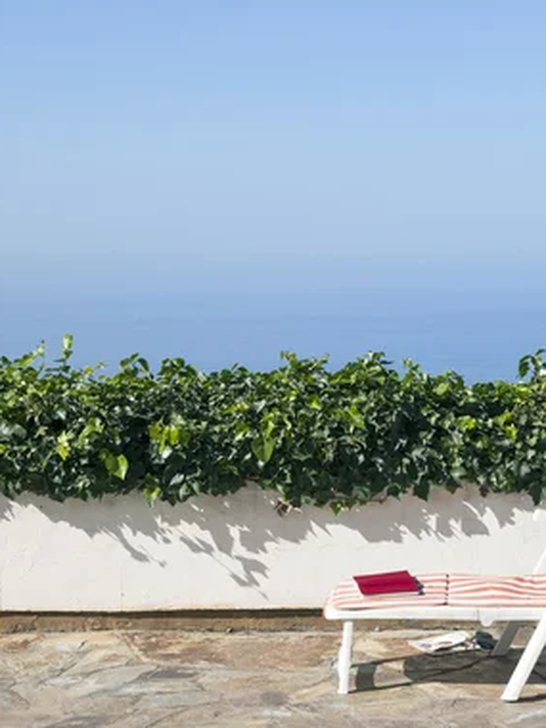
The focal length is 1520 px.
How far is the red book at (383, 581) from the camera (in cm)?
637.1
